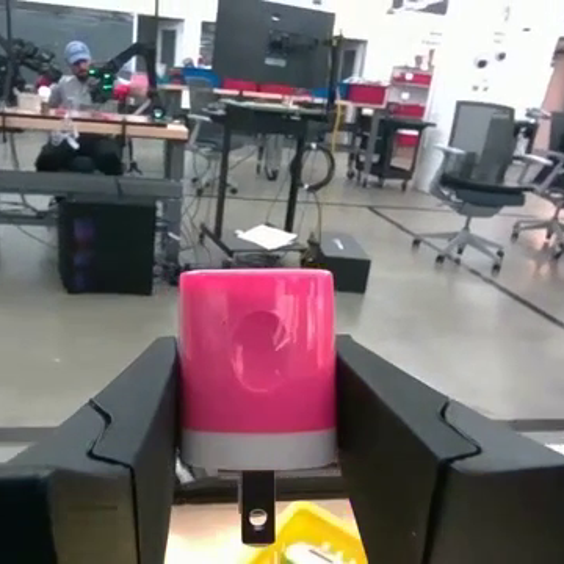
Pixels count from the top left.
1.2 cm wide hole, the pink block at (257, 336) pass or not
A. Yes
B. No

B.

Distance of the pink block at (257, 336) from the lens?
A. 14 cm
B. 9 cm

B.

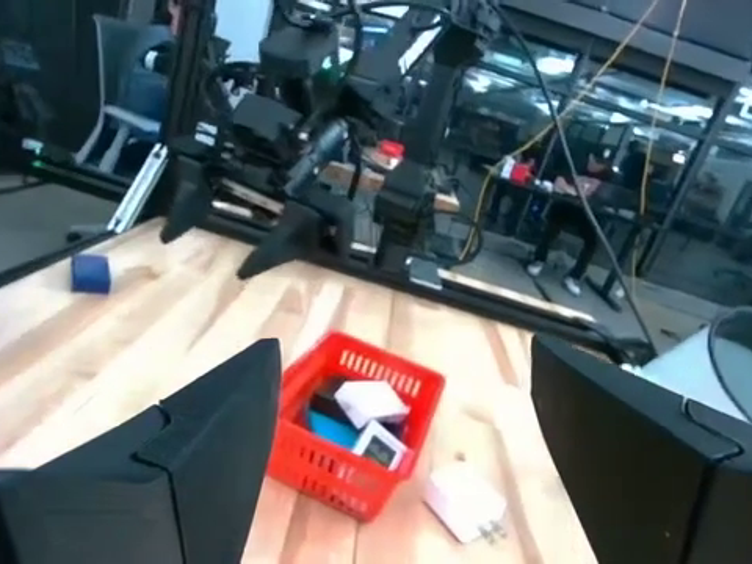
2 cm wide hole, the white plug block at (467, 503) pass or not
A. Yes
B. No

B.

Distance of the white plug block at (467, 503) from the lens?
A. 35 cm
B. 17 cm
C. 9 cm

A.

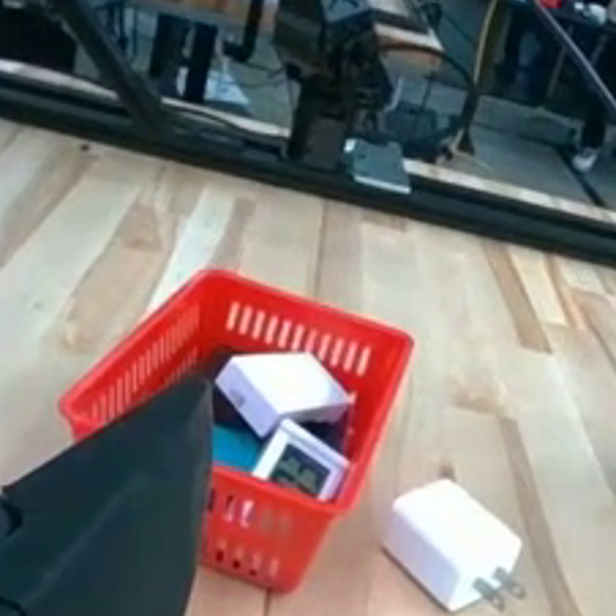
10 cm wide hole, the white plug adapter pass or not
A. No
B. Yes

B.

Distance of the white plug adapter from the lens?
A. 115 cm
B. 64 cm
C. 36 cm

C.

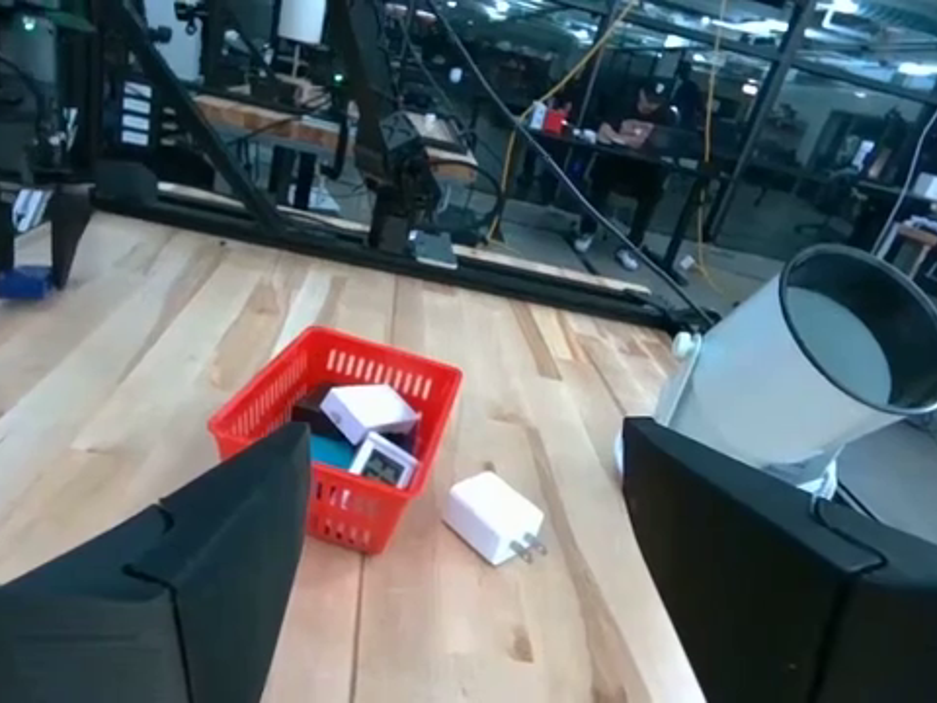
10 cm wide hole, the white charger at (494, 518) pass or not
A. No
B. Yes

B.

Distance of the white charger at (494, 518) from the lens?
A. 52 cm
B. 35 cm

B.

